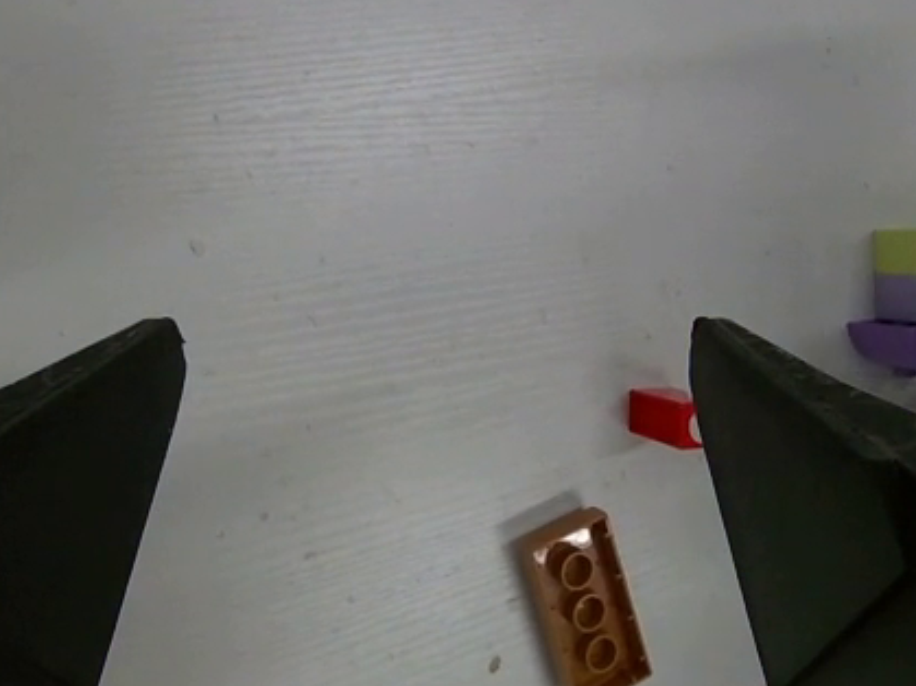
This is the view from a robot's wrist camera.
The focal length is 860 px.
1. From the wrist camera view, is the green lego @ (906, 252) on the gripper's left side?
Nope
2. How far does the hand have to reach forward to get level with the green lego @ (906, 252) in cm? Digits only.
13.3
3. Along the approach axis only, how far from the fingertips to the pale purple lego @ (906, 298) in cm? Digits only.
11.8
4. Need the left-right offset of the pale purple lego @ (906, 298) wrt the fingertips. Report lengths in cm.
right by 18.6
